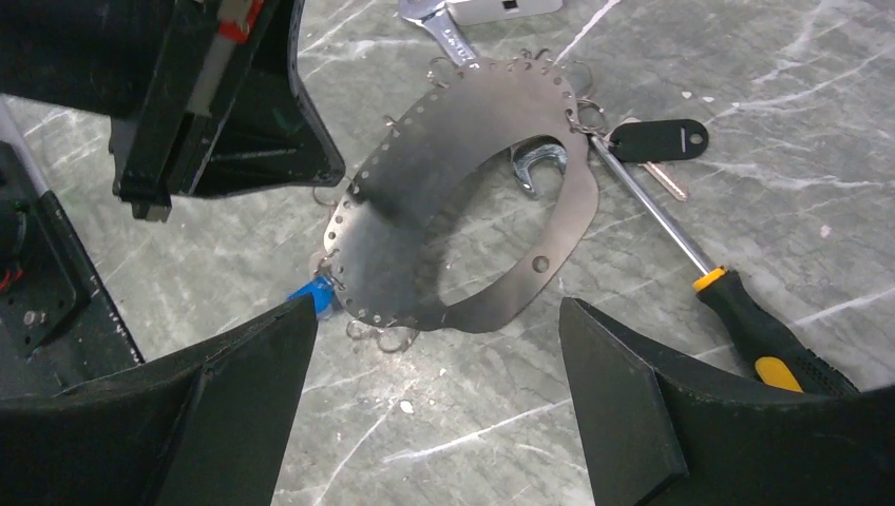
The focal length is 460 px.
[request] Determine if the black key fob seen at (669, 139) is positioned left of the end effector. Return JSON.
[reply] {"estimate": false}
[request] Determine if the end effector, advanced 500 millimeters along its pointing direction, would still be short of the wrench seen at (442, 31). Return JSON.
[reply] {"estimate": false}
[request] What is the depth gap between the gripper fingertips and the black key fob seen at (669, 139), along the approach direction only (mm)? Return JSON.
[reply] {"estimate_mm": 115}
